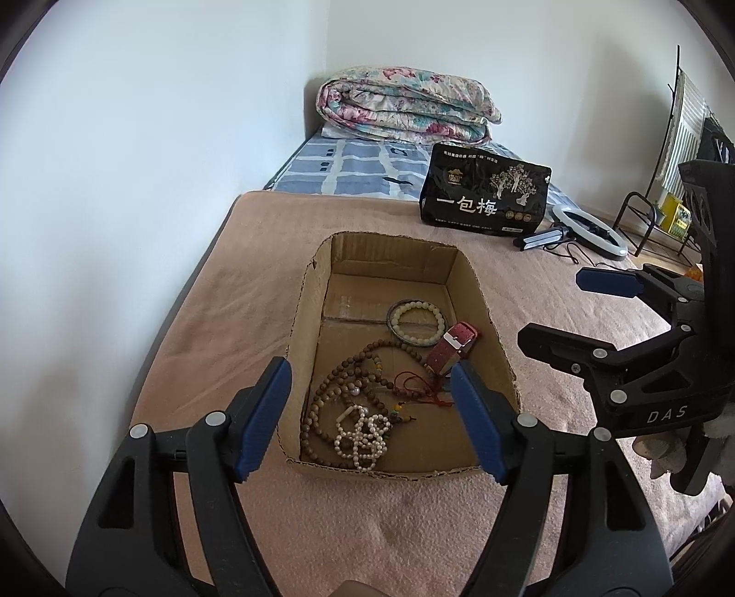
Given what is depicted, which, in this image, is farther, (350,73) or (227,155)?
(350,73)

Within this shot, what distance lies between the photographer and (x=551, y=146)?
53.81 inches

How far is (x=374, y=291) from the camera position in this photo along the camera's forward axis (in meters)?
0.343

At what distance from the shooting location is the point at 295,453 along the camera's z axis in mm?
177

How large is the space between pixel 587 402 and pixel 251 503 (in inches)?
14.20

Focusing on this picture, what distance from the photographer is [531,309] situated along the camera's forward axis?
0.352 metres

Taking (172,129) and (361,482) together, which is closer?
(361,482)

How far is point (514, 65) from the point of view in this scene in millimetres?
1055

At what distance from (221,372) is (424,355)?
8.14 inches

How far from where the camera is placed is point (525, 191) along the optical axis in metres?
0.437

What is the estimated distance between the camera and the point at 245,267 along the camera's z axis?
0.364 m

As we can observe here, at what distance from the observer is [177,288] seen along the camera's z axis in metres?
0.319

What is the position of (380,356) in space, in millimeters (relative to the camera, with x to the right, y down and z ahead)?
(12, 66, 276)

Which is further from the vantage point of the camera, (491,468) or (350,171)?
(350,171)

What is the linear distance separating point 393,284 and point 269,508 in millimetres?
287

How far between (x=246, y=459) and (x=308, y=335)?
19.5 centimetres

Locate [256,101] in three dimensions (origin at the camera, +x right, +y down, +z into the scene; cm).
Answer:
(-24.1, -40.3, 47.6)

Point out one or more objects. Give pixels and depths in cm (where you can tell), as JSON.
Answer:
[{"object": "open cardboard box", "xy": [498, 351], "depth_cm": 22.7}, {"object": "red-strap watch", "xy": [455, 345], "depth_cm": 23.1}, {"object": "folded floral quilt", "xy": [404, 104], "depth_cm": 90.9}, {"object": "pale green bead bracelet", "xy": [418, 315]}, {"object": "black snack bag", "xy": [485, 195], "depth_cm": 44.6}, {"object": "white pearl string", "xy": [363, 434]}]
